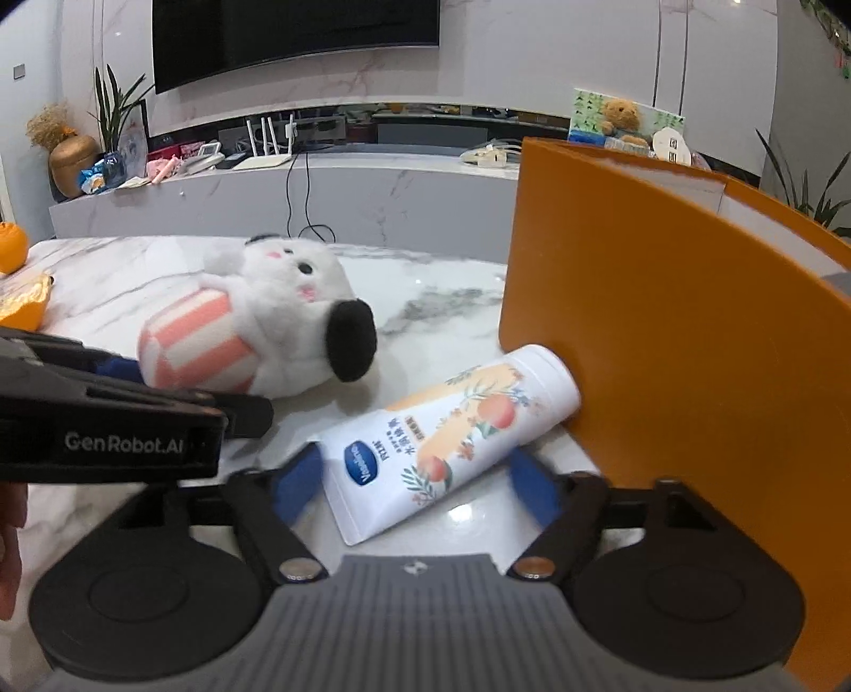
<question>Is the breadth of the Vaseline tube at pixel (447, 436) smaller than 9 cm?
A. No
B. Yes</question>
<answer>B. Yes</answer>
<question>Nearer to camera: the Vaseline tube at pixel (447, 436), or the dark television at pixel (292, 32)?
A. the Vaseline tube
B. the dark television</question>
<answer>A. the Vaseline tube</answer>
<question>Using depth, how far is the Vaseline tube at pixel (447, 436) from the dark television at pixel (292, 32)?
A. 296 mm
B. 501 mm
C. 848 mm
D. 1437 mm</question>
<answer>D. 1437 mm</answer>
